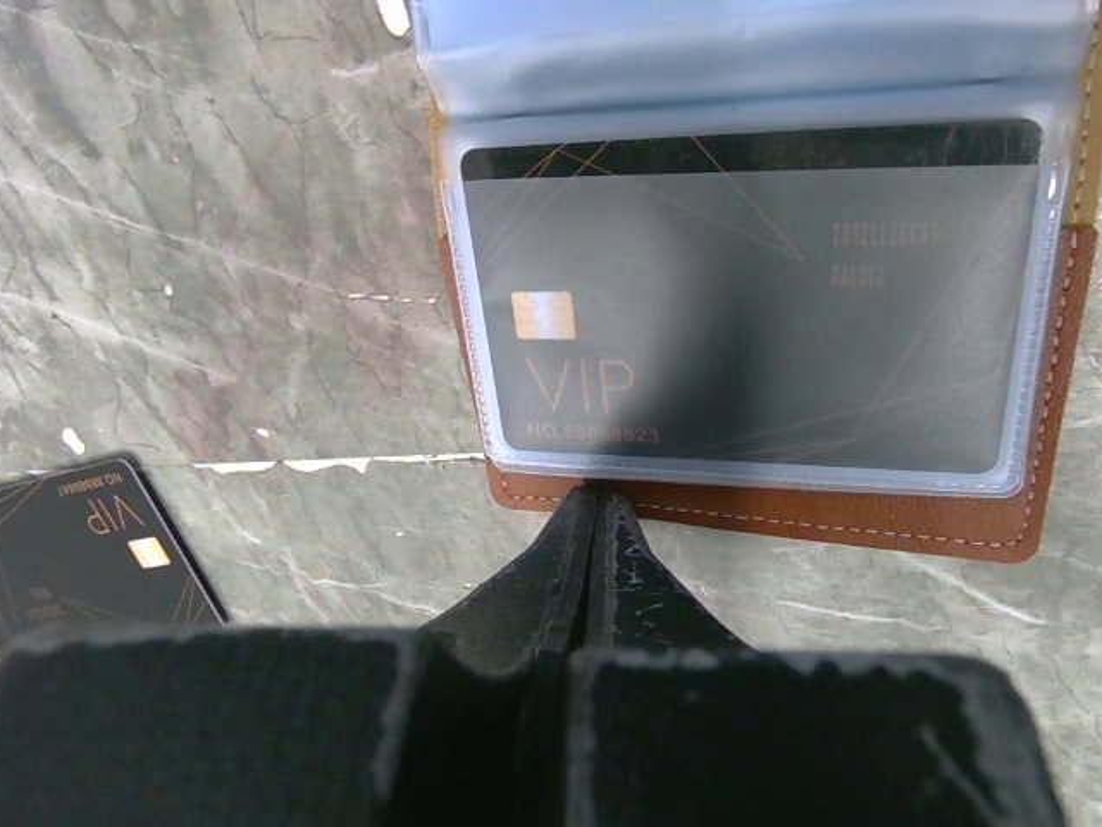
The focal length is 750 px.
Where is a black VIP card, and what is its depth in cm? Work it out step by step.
Pixel: (755, 288)
Edge pixels: (484, 321), (1025, 295)
Span in the image = sqrt((1025 - 484)^2 + (321 - 295)^2) = 542 px
Physical span ≈ 8.6 cm
Distance from the camera = focal length * physical span / span in the image = 750 * 8.6 / 542 = 11.9 cm
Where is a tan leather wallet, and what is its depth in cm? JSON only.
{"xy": [956, 526], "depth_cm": 12.9}
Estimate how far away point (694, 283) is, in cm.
11.8
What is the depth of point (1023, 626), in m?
0.142
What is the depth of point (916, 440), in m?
0.119
